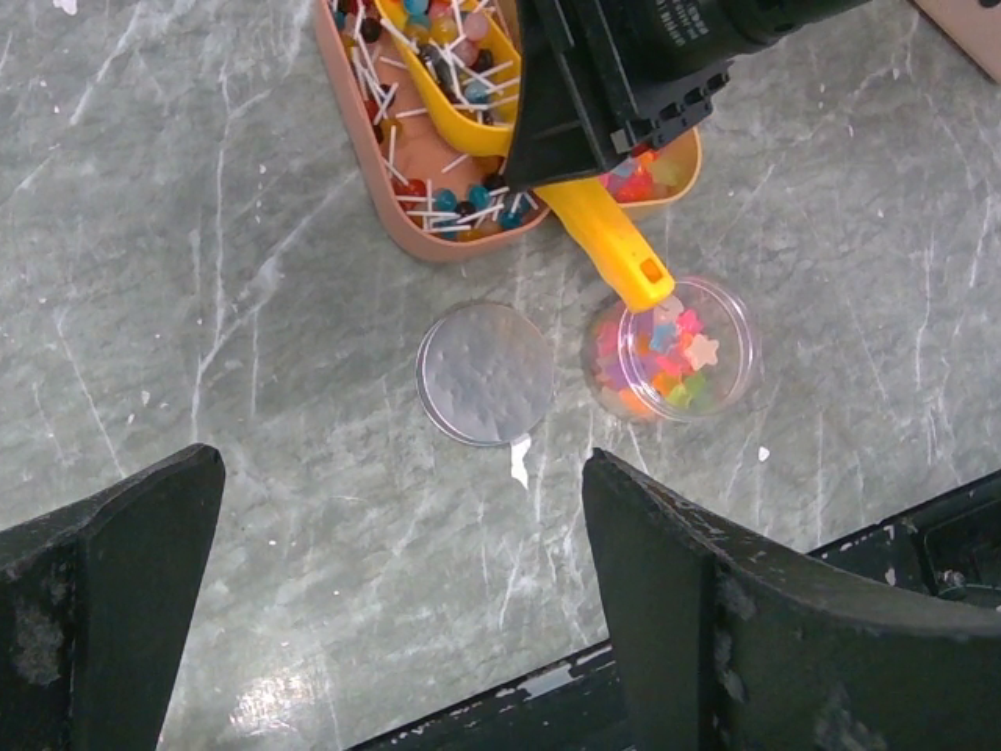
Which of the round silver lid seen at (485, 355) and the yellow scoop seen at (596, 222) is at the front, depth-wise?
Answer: the yellow scoop
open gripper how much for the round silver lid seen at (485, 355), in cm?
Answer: Somewhere near 8.5 cm.
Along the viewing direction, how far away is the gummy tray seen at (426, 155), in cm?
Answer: The camera is 40.1 cm from the gummy tray seen at (426, 155).
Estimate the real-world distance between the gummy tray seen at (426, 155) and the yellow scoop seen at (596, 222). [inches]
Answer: approx 4.6 in
